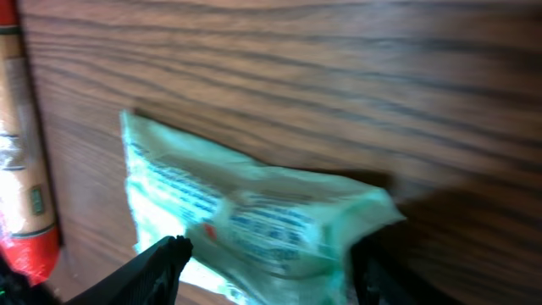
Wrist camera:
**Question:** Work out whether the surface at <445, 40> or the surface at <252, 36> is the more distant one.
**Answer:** the surface at <252, 36>

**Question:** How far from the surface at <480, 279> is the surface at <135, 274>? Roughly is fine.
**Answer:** 4 inches

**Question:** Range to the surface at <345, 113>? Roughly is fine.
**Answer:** 3 inches

